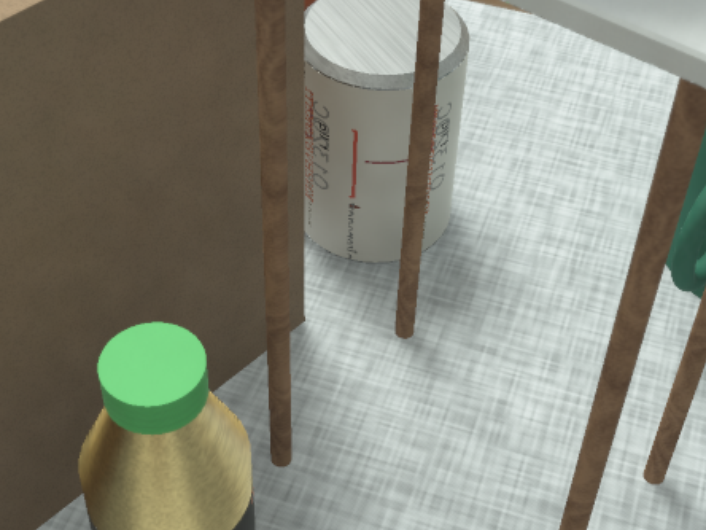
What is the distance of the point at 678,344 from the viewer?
21.76 inches

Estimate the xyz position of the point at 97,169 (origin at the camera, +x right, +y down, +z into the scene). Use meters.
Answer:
(-0.082, -0.030, 0.398)

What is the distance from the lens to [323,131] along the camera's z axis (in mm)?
530

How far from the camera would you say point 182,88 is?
0.41 metres

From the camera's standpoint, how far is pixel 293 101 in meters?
0.46

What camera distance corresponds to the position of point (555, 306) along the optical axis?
56.6 cm

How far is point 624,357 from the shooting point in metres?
0.34

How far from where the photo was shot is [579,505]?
0.39 m

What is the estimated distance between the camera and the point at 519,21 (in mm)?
718

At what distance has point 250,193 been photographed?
47.1 centimetres
